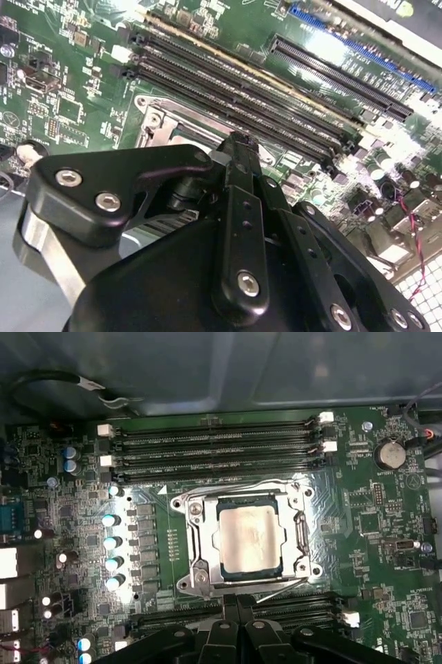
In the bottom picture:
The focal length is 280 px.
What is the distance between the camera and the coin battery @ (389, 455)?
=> The picture puts the coin battery @ (389, 455) at a depth of 199 millimetres.
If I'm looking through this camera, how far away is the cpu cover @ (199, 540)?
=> From the lens, the cpu cover @ (199, 540) is about 185 millimetres away.
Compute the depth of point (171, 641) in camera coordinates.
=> The picture puts point (171, 641) at a depth of 99 millimetres.
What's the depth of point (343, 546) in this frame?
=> In camera coordinates, point (343, 546) has a depth of 198 millimetres.
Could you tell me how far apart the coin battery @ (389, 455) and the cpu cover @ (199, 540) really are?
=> The real-world distance between the coin battery @ (389, 455) and the cpu cover @ (199, 540) is approximately 151 millimetres.
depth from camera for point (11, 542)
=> In camera coordinates, point (11, 542) has a depth of 173 millimetres.
